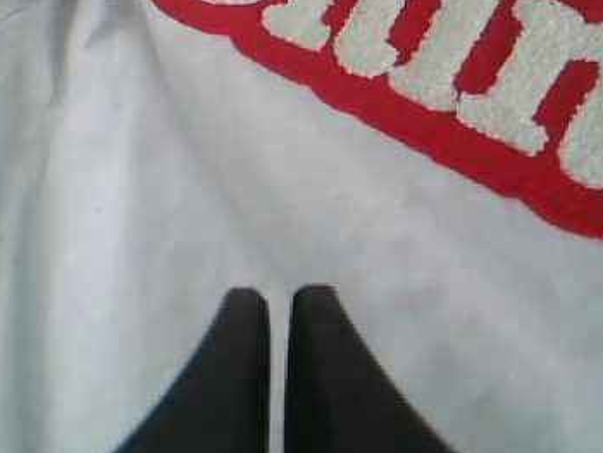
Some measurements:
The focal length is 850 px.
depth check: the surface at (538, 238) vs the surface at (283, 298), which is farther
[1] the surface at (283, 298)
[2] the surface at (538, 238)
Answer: [2]
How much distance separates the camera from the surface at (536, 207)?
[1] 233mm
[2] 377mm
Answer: [1]
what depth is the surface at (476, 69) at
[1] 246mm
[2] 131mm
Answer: [1]
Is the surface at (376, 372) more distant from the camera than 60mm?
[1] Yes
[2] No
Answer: [1]
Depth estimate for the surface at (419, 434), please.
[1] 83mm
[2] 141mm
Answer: [1]
